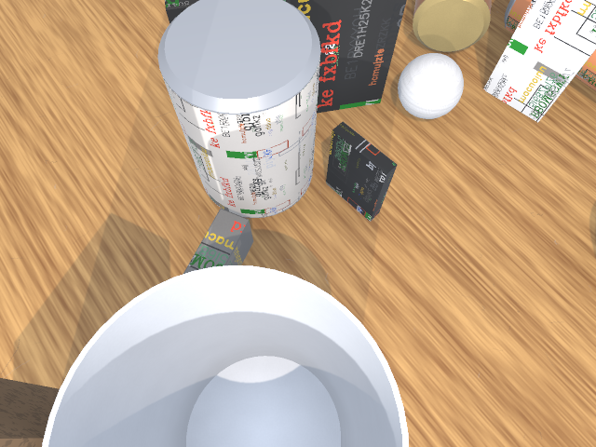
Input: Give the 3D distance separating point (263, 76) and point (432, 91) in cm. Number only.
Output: 14
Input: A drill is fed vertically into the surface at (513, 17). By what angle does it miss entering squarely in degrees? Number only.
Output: 80
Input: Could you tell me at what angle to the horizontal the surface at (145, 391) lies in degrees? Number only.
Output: 89
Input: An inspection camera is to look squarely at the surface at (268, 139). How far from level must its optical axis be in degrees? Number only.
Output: 0
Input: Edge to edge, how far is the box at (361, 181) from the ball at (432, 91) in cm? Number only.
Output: 7
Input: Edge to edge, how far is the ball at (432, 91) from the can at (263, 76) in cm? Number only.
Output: 7
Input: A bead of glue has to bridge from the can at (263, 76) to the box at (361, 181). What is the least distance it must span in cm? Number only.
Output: 1
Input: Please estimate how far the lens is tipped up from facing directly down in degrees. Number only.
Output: 25
